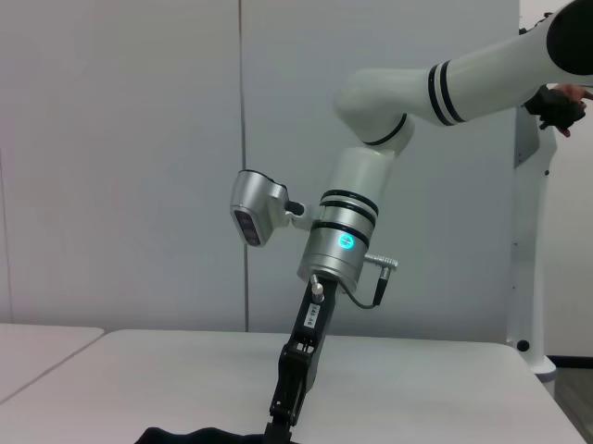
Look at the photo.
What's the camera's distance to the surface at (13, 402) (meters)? The depth is 0.60 m.
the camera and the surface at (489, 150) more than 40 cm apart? Yes
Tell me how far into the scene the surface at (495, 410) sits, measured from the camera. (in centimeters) 57 cm.
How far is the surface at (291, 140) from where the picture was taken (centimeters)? 80 cm or so.
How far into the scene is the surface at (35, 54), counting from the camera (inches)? It's roughly 33 in from the lens.
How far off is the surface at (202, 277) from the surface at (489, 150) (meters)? I get 0.45 m.
